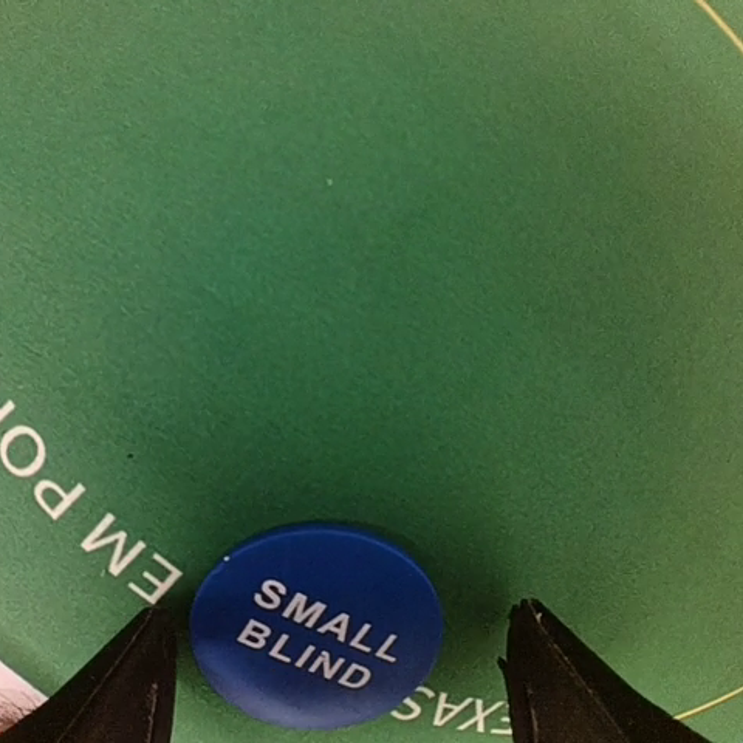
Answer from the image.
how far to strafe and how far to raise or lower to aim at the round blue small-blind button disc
5 millimetres to the left and 6 millimetres up
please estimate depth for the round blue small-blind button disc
90 millimetres
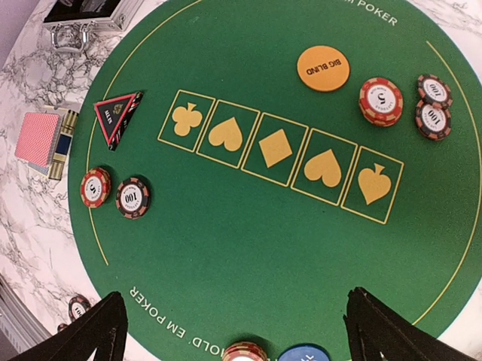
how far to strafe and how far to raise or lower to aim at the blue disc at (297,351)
54 millimetres to the right and 133 millimetres down
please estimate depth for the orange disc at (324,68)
215 millimetres
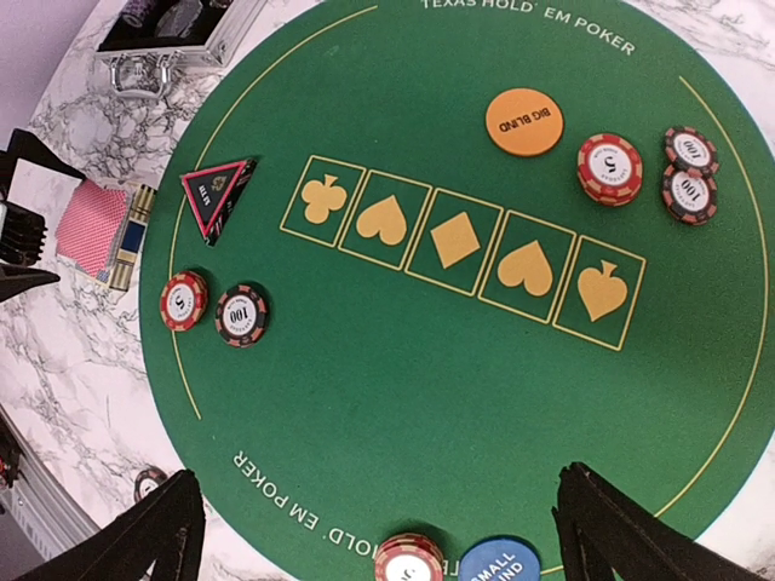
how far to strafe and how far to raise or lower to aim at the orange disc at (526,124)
92 millimetres to the right and 76 millimetres up
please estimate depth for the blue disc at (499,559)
199 millimetres
